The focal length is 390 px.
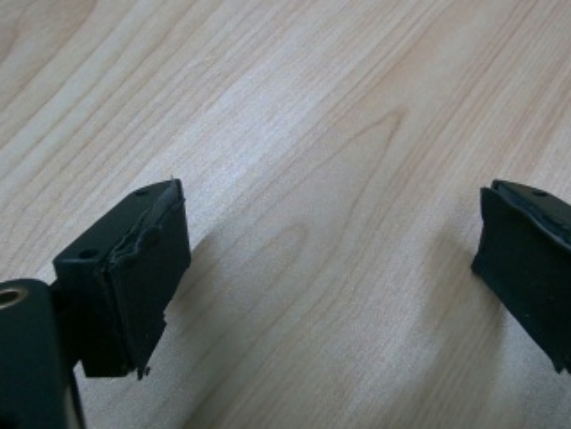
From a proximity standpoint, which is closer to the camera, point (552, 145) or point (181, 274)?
point (181, 274)

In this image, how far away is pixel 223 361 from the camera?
0.302 feet

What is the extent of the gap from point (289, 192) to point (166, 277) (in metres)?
0.044

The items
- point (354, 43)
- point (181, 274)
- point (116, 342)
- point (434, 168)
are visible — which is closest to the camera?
point (116, 342)

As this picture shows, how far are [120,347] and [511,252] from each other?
0.255ft

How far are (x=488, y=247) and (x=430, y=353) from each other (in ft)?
0.093

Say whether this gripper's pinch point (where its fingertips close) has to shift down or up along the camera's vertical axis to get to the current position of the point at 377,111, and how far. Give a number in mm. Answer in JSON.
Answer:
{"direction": "up", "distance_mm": 34}

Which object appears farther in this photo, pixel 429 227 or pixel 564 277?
pixel 429 227

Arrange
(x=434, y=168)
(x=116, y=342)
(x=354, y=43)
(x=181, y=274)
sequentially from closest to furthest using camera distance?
1. (x=116, y=342)
2. (x=181, y=274)
3. (x=434, y=168)
4. (x=354, y=43)

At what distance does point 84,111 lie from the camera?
0.125 metres

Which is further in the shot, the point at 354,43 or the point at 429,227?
the point at 354,43

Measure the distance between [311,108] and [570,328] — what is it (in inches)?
3.49

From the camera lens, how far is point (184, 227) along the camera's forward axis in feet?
0.294

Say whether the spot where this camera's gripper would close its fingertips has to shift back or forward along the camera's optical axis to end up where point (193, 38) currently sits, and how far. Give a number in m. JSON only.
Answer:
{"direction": "forward", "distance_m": 0.026}

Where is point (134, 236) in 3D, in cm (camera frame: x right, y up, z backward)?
(-2.6, -0.4, -6.9)

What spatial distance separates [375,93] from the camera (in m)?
0.124

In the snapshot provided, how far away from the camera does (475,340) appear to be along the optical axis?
9.1cm

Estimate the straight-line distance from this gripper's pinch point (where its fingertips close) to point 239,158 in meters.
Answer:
0.035

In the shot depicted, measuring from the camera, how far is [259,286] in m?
0.099

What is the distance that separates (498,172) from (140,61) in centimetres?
12.1

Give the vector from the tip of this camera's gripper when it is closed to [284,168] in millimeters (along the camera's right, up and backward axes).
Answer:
(-16, 15, -3)

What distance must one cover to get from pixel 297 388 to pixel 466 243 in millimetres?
57

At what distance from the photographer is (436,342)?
91mm

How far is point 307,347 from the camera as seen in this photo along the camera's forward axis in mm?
92

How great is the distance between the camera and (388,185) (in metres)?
0.110

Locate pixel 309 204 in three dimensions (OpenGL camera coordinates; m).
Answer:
(0.007, 0.003, -0.108)

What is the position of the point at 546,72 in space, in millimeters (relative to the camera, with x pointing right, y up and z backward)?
(88, 48, -125)
